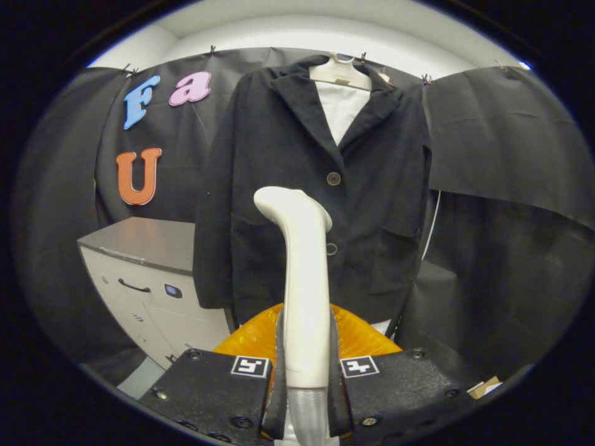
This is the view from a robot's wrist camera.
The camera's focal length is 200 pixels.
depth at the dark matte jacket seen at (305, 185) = 310 mm
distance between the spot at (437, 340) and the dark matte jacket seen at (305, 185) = 1050 mm
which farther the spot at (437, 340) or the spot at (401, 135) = The spot at (437, 340)
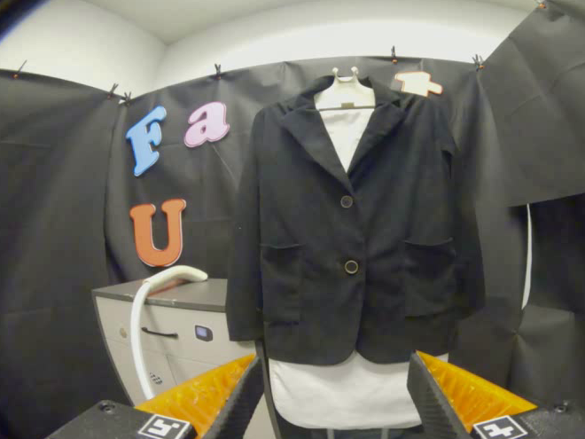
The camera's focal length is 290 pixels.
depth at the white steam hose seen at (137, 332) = 510 mm
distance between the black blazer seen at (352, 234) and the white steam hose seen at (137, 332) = 511 mm
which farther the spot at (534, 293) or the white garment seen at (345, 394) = The spot at (534, 293)
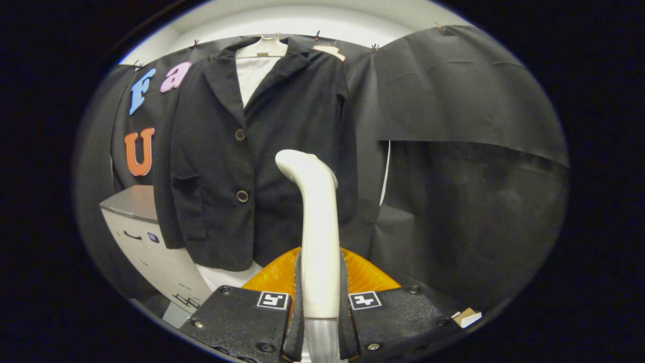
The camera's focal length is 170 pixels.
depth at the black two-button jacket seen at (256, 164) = 285 mm
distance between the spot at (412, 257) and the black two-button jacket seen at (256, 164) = 862 mm
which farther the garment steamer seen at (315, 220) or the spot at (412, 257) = The spot at (412, 257)
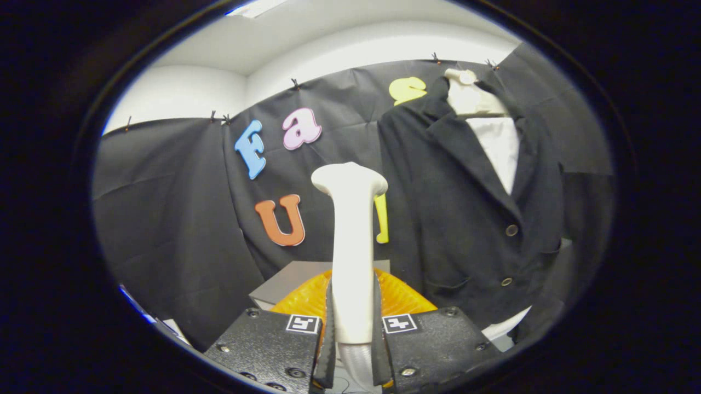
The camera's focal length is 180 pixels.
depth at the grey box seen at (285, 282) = 531 mm
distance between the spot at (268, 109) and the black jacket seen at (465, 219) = 1065 mm
